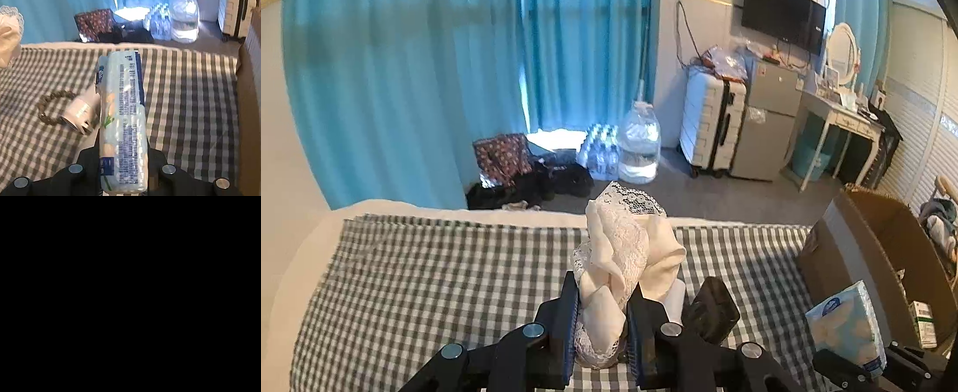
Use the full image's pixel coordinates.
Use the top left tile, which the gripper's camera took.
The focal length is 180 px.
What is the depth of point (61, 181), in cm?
6.6
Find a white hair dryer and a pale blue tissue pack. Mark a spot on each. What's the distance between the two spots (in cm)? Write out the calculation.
White hair dryer: at (81, 110), depth ≈ 26.0 cm
Pale blue tissue pack: at (123, 123), depth ≈ 8.5 cm
Difference in the image plane ≈ 6.3 cm
Depth difference = 26.0 − 8.5 = 17.5 cm
Total distance = √(difference in the image plane² + depth difference²) = √(6.3² + 17.5²) = 18.6 cm
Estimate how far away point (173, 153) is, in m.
0.215
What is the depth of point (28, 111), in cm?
31.1
